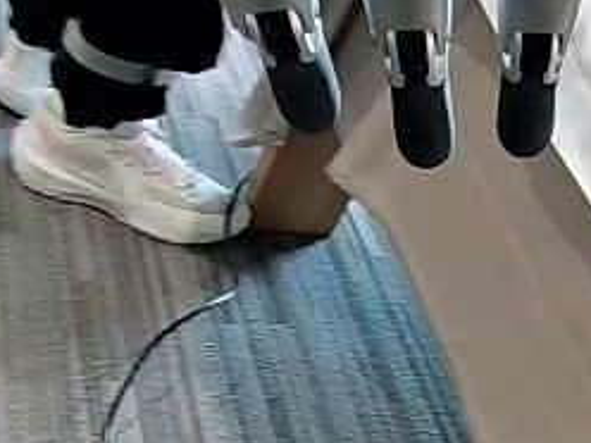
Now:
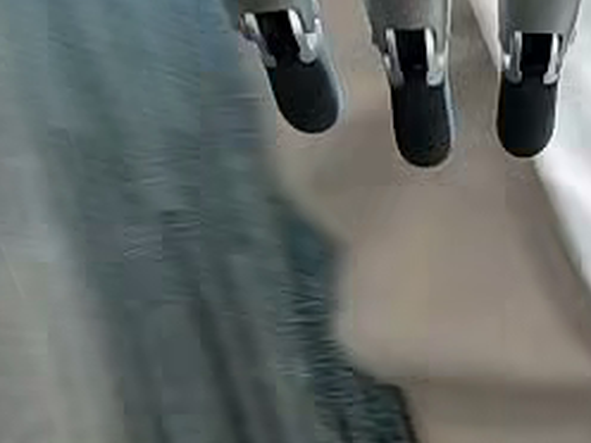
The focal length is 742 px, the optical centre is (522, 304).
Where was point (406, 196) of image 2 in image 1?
out of view
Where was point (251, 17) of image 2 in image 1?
on the gripper
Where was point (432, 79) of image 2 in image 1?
on the gripper
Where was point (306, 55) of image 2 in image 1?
on the gripper
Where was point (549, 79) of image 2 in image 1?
on the gripper
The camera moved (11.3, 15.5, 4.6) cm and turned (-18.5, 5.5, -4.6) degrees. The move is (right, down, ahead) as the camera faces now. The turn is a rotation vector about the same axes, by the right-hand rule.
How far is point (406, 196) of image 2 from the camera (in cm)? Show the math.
Match in image 1: out of view, so can't triangulate
Estimated depth ≈ 38.4 cm
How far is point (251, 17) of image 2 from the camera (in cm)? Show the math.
Match in image 1: it moves with the camera, so can't triangulate
Estimated depth ≈ 12.7 cm
